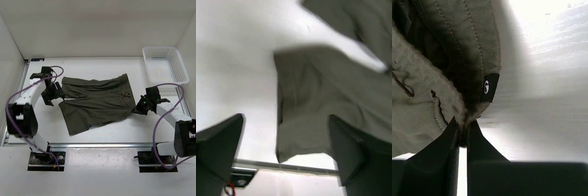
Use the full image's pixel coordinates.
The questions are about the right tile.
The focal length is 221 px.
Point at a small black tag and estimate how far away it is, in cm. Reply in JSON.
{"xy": [490, 87], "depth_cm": 14.6}
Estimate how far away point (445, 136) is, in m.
0.11
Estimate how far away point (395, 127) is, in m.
0.22
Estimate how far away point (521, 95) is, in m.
0.16
